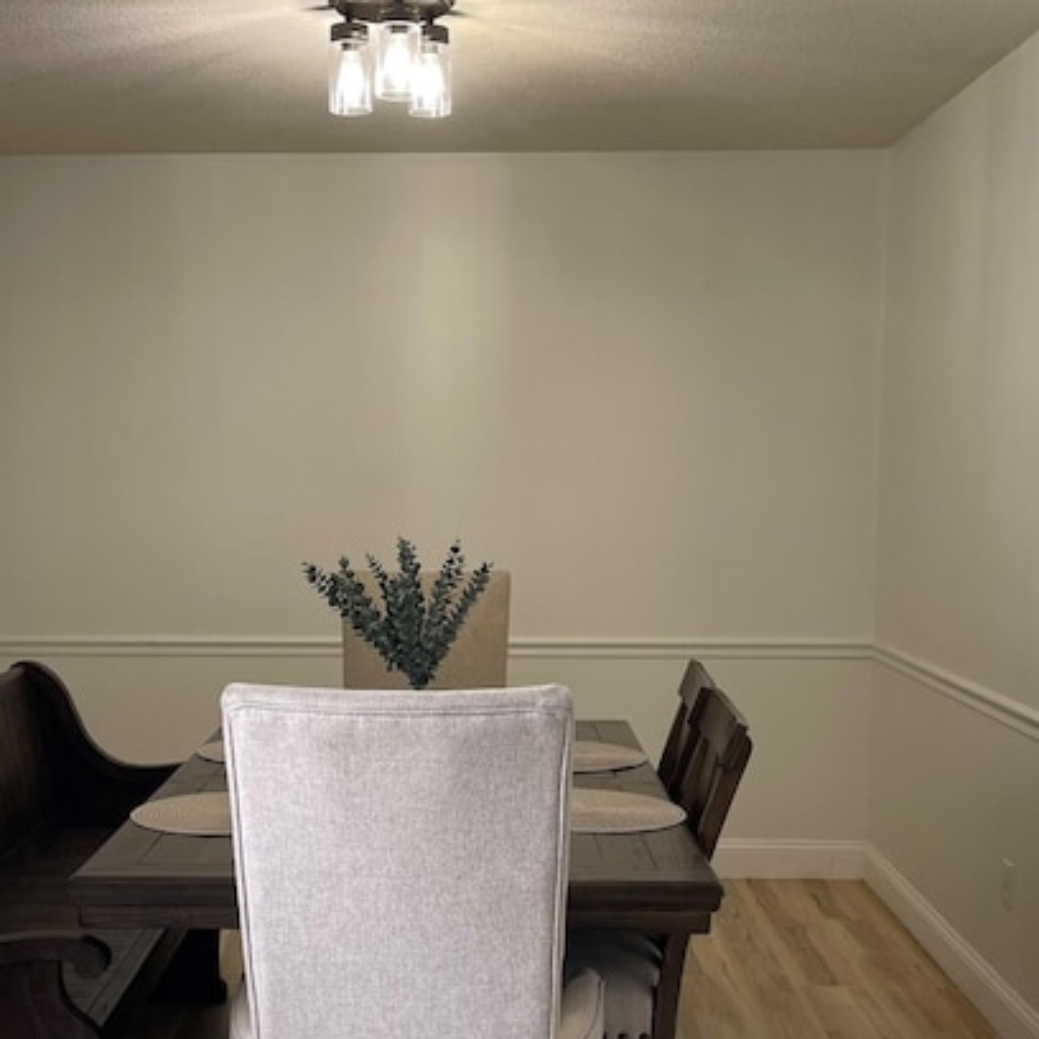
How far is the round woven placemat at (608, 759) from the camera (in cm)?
287.2
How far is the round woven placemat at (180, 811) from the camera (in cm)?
235.4
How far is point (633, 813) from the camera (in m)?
2.38
